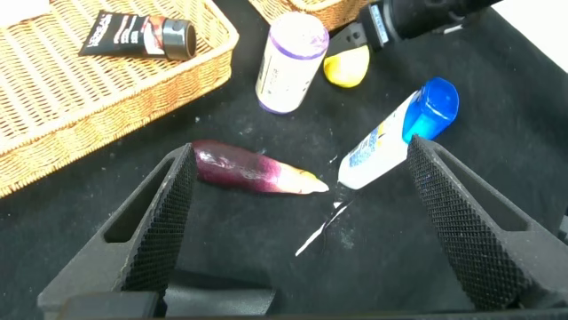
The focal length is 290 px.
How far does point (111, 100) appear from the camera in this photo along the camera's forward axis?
0.883 ft

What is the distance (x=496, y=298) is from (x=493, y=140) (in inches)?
19.64

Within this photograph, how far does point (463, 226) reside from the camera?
0.086 metres

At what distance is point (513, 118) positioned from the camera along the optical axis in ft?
1.642

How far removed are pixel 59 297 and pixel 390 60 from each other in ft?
1.723

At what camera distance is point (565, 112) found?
54.2 cm

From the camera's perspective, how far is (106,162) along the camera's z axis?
1.015 feet

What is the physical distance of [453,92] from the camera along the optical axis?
0.239 metres

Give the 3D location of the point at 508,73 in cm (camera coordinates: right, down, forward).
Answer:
(45.0, -16.6, 55.3)

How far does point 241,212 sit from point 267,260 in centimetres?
6.0

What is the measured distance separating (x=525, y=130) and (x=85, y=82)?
68.1 cm

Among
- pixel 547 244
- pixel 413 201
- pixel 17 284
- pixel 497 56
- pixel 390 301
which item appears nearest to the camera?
pixel 547 244

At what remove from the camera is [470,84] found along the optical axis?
0.514 meters

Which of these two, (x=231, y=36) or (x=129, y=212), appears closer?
(x=129, y=212)

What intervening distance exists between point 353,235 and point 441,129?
0.538 ft

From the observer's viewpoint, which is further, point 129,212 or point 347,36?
point 347,36

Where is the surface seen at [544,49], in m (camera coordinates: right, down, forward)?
(0.579, -0.238, 0.619)

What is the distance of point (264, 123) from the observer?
378 mm

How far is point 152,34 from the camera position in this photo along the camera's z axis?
341 millimetres

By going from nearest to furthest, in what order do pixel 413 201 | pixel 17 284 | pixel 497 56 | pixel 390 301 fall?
pixel 17 284, pixel 390 301, pixel 413 201, pixel 497 56

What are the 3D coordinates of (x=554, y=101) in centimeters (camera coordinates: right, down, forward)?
(53.2, -11.0, 54.9)

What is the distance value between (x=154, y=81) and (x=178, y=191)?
22.4 cm

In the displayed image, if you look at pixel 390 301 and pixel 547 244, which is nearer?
pixel 547 244
